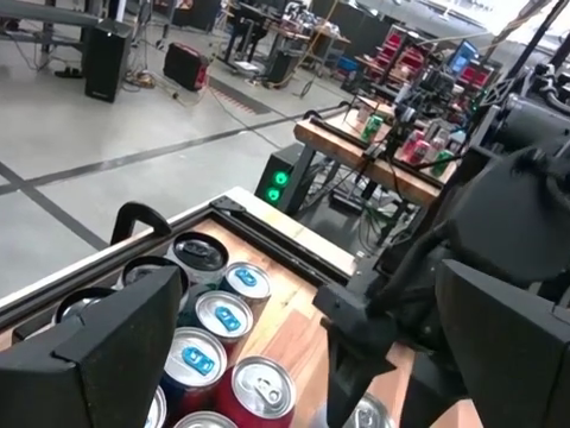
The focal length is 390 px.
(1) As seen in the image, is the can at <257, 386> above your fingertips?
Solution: No.
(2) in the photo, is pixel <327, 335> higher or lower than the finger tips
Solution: Pixel <327, 335> is lower in the photo.
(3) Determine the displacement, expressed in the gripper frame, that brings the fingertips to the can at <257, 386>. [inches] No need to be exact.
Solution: You'd move 1 inch left, 7 inches down and 6 inches forward.
